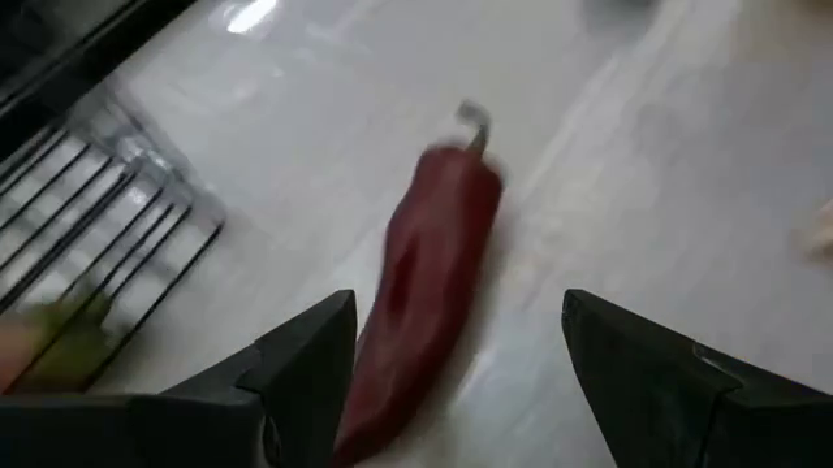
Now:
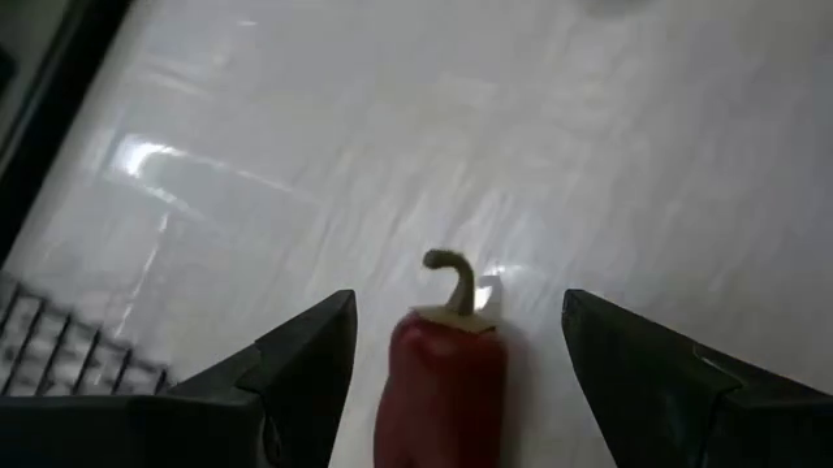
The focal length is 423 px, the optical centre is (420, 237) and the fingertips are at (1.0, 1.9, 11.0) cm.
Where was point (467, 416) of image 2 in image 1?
[464, 219]
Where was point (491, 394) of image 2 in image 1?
[483, 214]
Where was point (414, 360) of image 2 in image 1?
[435, 175]
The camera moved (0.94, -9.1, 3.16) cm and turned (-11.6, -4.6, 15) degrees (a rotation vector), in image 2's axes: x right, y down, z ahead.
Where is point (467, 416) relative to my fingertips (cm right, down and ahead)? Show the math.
Same point in image 1: (464, 219)
Lens distortion: small
With the camera's turn undone = (464, 219) rotated by (11.6, 4.6, -15) degrees = (482, 115)
Parallax in y = 115 - 416 = -301 px
Pixels from centre = 115 - 237 = -122 px
Depth = (focal length * move down - pixels from centre * move ahead) / parallax = (423 * (-9.1) - (-122) * 3.16) / (-301) = (-3849.3 - (-385.52)) / (-301) = -3463.78 / (-301) = 11.5 cm
Right of the camera = (x - centre x) * depth / focal length = (467 - 420) * 11.5 / 423 = 1.3 cm
Down from the camera = (y - centre y) * depth / focal length = (416 - 237) * 11.5 / 423 = 4.9 cm
Offset = (right, down, depth) - fingertips = (1.3, 4.9, 11.5) - (1.0, 1.9, 11.0) = (0.3, 3.0, 0.5) cm
Between the fingers? no
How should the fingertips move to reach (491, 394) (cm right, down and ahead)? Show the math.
Same point in image 1: (483, 214)
Lens distortion: small
With the camera's turn undone = (483, 214) rotated by (11.6, 4.6, -15) degrees = (501, 105)
Parallax in y = 105 - 394 = -289 px
Pixels from centre = 105 - 237 = -132 px
Depth = (focal length * move down - pixels from centre * move ahead) / parallax = (423 * (-9.1) - (-132) * 3.16) / (-289) = (-3849.3 - (-417.12)) / (-289) = -3432.18 / (-289) = 11.9 cm
Right of the camera = (x - centre x) * depth / focal length = (491 - 420) * 11.9 / 423 = 2.0 cm
Down from the camera = (y - centre y) * depth / focal length = (394 - 237) * 11.9 / 423 = 4.4 cm
Offset = (right, down, depth) - fingertips = (2.0, 4.4, 11.9) - (1.0, 1.9, 11.0) = (1.0, 2.5, 0.9) cm
Between the fingers? no
